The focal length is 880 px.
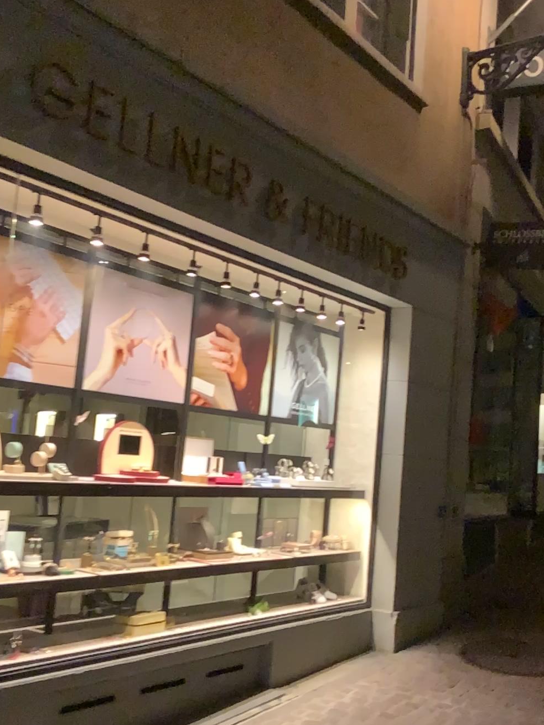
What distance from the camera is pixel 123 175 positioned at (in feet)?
12.2

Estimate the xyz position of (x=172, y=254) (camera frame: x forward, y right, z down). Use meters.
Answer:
(4.49, -0.50, -0.55)

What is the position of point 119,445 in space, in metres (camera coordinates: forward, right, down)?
(4.53, -0.78, 0.42)

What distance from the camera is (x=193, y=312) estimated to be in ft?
16.2

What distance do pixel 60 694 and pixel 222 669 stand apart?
110cm

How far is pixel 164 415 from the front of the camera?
4787 millimetres

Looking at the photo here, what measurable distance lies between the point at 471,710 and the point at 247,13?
3.71 m

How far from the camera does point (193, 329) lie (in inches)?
194

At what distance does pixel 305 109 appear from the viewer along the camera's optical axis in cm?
490

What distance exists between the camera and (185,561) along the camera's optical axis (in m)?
4.63

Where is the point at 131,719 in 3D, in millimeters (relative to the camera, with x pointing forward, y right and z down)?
(4034, -634, 1611)

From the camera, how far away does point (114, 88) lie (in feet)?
12.0

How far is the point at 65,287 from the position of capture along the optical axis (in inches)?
164

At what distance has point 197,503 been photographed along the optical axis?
197 inches
